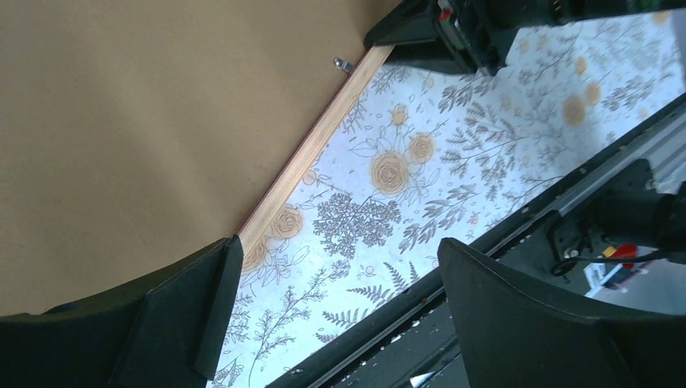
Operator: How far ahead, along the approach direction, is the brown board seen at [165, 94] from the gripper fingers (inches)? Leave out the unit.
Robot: 5.1
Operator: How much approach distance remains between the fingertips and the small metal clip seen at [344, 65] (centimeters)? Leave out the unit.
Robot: 18.9
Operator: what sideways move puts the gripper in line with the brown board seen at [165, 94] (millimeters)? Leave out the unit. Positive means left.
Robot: 124
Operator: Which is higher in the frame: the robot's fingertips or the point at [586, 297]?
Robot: The robot's fingertips
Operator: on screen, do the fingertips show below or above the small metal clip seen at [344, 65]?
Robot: Below
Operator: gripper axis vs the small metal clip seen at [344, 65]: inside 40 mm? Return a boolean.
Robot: True
